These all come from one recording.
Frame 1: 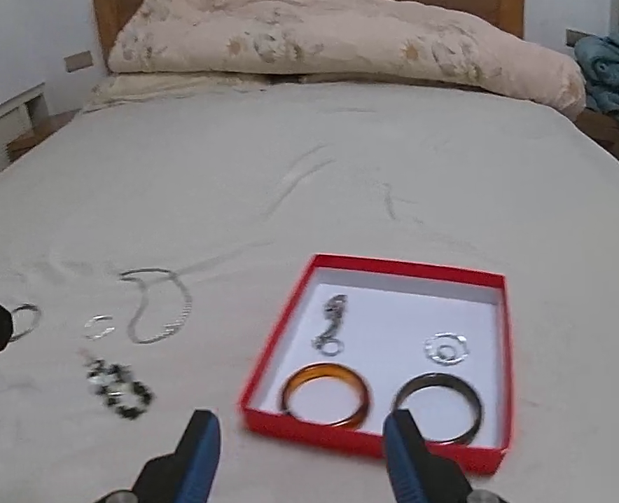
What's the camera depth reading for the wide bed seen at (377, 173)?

About 0.719 metres

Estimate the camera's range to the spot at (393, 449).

About 0.102 metres

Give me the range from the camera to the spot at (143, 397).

About 0.355 metres

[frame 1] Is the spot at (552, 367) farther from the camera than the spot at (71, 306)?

No

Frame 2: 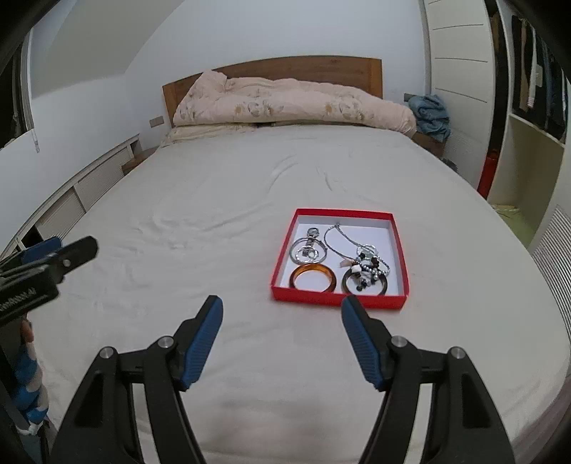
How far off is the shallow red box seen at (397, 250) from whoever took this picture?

About 0.345 metres

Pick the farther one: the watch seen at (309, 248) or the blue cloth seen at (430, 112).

The blue cloth

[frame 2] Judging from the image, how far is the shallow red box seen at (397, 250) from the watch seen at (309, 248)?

About 0.165 metres

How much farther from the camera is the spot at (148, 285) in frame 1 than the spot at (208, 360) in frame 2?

0.236 metres

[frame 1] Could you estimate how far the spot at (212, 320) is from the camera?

About 0.439 metres

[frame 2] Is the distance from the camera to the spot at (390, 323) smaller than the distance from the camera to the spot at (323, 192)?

Yes

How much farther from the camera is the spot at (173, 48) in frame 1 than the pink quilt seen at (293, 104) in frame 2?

0.196 metres

